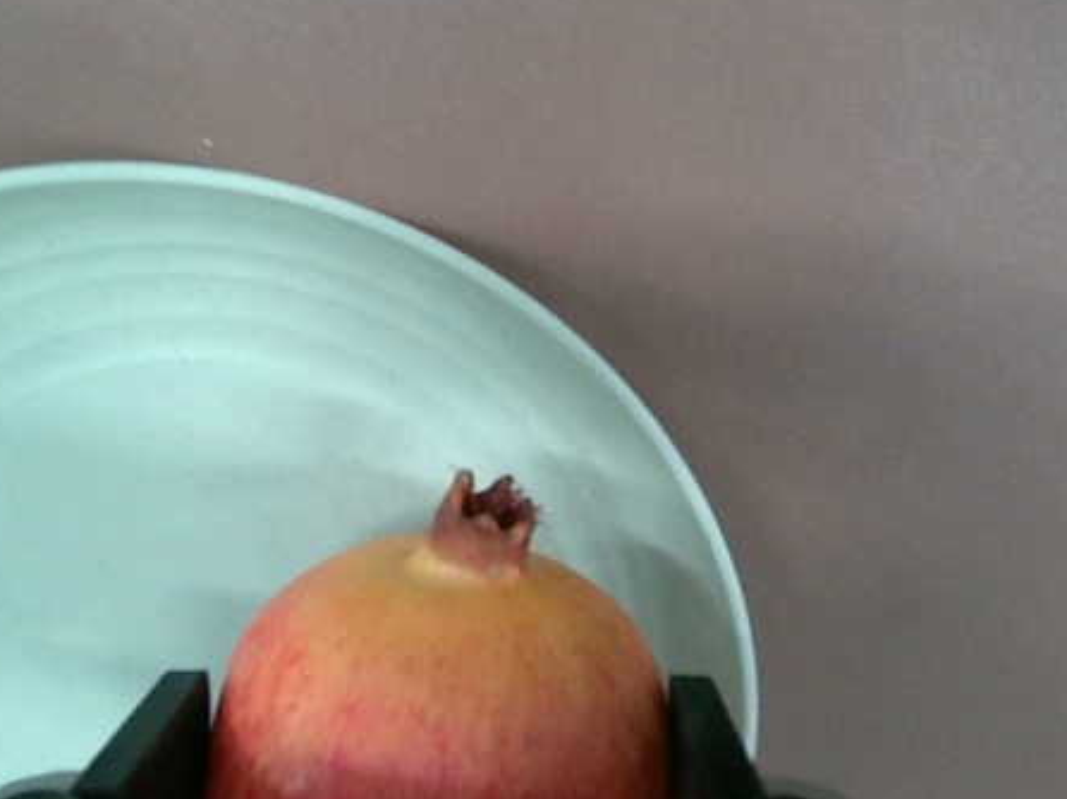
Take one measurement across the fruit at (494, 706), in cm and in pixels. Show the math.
True span ~ 6.7 cm
Edge pixels: (218, 706), (663, 706)
Span in the image = 663 - 218 = 445 px
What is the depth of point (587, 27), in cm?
17.3
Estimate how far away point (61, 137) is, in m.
0.176
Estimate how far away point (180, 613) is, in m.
0.197
